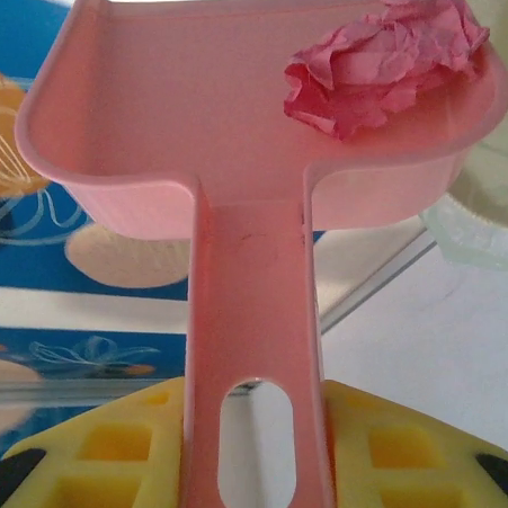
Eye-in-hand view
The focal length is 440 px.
The length of the crumpled pink scrap at pixel (x=380, y=63) is what?
[A] 3.9 cm
[B] 10.4 cm
[C] 2.4 cm
[D] 6.4 cm
D
Tell me the distance from the viewpoint to the pink dustpan at pixel (x=234, y=141).
[A] 6.8 cm
[B] 15.5 cm
[C] 23.4 cm
[D] 10.3 cm
B
Depth to the crumpled pink scrap at pixel (x=380, y=63), please.
[A] 25.1 cm
[B] 15.1 cm
[C] 69.6 cm
[D] 41.8 cm
B
